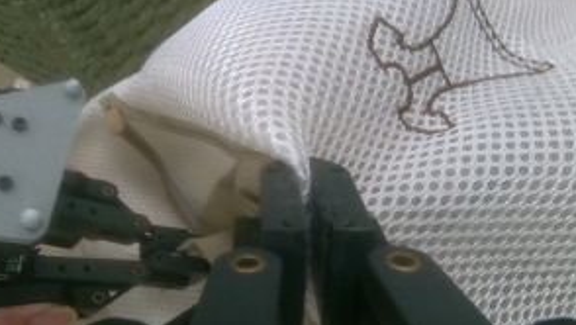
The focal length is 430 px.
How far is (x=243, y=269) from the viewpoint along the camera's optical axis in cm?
6.9

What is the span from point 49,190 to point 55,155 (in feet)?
0.04

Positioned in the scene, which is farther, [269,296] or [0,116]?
[0,116]

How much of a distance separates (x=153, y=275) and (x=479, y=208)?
0.14 m

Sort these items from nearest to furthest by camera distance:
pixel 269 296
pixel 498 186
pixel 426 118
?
pixel 269 296, pixel 498 186, pixel 426 118

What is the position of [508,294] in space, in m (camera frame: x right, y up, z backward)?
(0.069, -0.042, -0.137)

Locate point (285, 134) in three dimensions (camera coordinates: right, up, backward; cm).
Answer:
(-0.1, 0.7, -11.1)

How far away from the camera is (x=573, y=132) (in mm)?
132

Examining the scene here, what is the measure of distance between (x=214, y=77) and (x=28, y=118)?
0.201 feet

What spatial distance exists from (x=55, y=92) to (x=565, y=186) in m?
0.16

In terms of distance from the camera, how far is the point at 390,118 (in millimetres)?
150

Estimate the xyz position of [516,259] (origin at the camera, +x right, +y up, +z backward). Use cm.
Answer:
(6.9, -3.0, -13.3)

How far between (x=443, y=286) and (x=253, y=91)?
0.242ft

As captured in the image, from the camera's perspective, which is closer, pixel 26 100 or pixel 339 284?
pixel 339 284

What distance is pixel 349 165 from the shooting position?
0.14 m

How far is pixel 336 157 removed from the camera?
5.24 inches

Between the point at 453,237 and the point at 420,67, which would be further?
the point at 420,67

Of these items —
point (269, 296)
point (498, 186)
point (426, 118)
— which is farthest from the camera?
point (426, 118)

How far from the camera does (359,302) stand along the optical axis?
3.12 inches

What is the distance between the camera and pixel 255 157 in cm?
11.6

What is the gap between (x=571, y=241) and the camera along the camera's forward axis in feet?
0.45

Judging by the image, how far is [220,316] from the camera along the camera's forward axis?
5.8 cm
